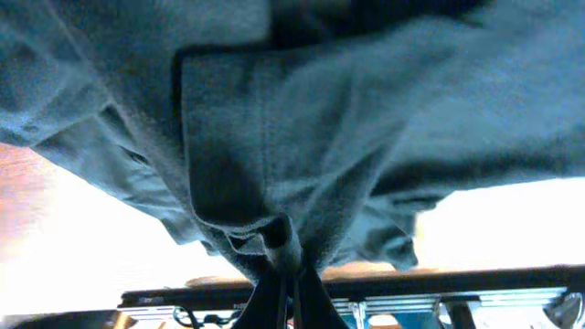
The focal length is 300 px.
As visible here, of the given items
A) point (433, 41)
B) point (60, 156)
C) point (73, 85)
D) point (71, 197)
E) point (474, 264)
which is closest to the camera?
point (433, 41)

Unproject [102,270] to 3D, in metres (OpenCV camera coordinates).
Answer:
(-0.240, 0.132, 0.371)

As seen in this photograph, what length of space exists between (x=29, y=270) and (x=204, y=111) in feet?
1.32

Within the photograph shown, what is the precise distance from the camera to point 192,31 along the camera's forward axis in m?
0.15

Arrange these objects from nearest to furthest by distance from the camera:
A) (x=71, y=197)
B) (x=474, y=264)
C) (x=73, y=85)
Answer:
1. (x=73, y=85)
2. (x=71, y=197)
3. (x=474, y=264)

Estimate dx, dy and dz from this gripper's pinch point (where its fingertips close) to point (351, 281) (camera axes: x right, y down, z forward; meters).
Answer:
(0.071, 0.108, 0.263)

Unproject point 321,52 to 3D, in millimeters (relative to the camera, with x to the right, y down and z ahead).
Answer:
(14, -57, 149)

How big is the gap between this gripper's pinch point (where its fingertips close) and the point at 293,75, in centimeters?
9.9

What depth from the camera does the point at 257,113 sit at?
163mm

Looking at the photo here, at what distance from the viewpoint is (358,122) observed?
0.17 meters

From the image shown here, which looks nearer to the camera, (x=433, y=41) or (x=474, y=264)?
(x=433, y=41)

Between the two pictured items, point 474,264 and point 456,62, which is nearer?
point 456,62

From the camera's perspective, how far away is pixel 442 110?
0.18 m

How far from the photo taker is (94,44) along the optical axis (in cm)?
14.7

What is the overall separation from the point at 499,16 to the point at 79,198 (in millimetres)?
326

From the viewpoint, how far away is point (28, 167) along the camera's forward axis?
232mm

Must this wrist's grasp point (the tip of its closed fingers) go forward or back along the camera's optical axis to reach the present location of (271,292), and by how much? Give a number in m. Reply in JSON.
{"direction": "back", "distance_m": 0.027}

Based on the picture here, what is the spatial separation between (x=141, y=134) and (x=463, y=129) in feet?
0.65

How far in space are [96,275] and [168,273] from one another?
103mm

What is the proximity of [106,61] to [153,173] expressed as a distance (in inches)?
3.45

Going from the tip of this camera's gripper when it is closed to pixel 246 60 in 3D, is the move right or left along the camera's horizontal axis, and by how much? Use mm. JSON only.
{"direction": "left", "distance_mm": 23}

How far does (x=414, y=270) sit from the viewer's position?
0.33 meters

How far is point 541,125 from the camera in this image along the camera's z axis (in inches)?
7.03

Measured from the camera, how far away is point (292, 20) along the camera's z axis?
5.68 inches

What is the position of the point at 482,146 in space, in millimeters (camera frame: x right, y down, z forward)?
(125, -12, 195)

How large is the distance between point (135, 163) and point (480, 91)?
228 millimetres

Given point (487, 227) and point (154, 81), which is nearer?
point (154, 81)
